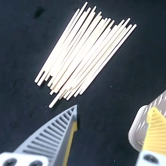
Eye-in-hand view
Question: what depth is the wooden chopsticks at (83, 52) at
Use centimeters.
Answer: Looking through the camera, the wooden chopsticks at (83, 52) is about 29.3 centimeters away.

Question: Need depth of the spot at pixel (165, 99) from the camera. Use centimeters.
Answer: The spot at pixel (165, 99) lies at roughly 16.5 centimeters from the camera.

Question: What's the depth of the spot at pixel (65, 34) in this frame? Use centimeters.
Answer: Along the camera's viewing axis, the spot at pixel (65, 34) is 30.9 centimeters out.

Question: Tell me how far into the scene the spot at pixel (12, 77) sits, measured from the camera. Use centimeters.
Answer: From where the picture was taken, the spot at pixel (12, 77) is about 28.7 centimeters away.

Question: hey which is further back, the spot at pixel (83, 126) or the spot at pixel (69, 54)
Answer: From the camera's viewpoint, the farther of the spot at pixel (83, 126) and the spot at pixel (69, 54) is the spot at pixel (69, 54).

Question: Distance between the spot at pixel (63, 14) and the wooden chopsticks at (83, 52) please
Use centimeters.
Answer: Measured point to point, the spot at pixel (63, 14) and the wooden chopsticks at (83, 52) are 10.1 centimeters apart.

